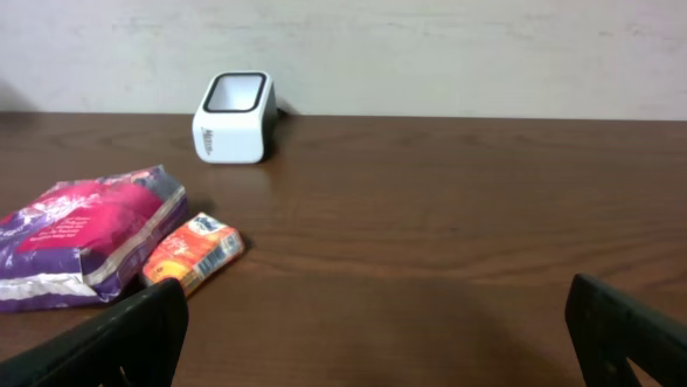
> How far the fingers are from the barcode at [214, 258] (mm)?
261
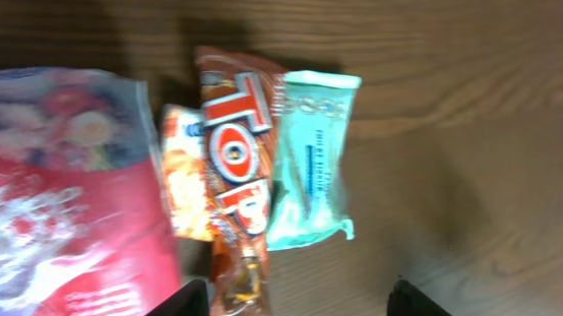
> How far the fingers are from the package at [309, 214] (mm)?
128
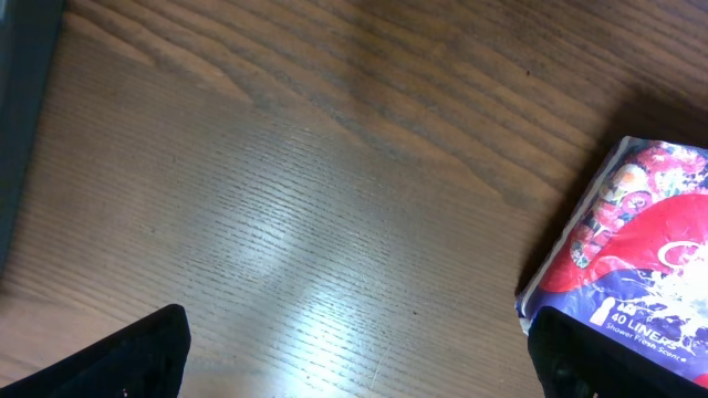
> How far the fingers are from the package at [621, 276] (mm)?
152
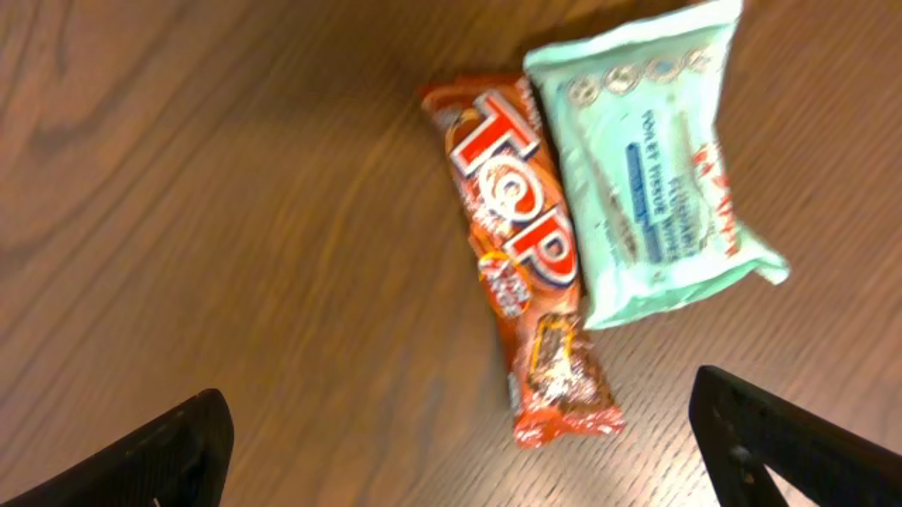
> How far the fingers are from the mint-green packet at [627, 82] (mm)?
163
